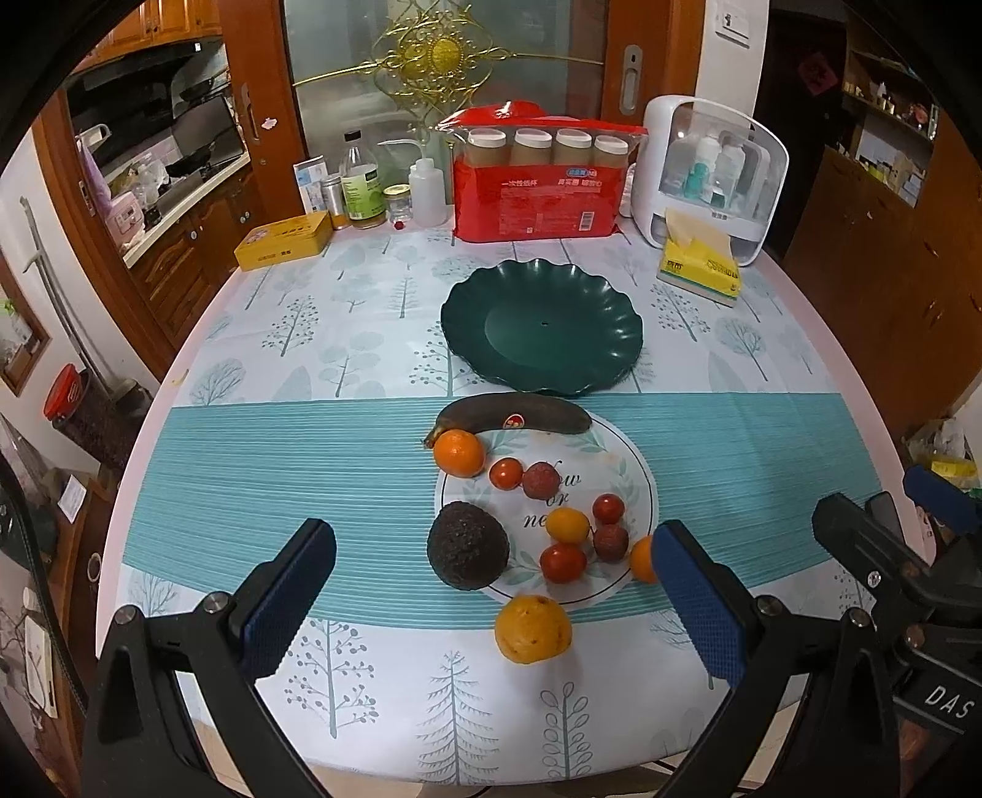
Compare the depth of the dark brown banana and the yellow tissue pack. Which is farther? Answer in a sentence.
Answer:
That's the yellow tissue pack.
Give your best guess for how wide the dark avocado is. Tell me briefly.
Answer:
About 6.2 cm.
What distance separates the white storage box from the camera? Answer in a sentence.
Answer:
That's 49.2 cm.
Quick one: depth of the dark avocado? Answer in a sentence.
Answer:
It's 24.7 cm away.
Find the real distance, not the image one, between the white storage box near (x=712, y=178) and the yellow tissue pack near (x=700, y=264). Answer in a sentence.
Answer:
It comes to 21.6 cm.
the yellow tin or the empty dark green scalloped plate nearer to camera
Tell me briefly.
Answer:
the empty dark green scalloped plate
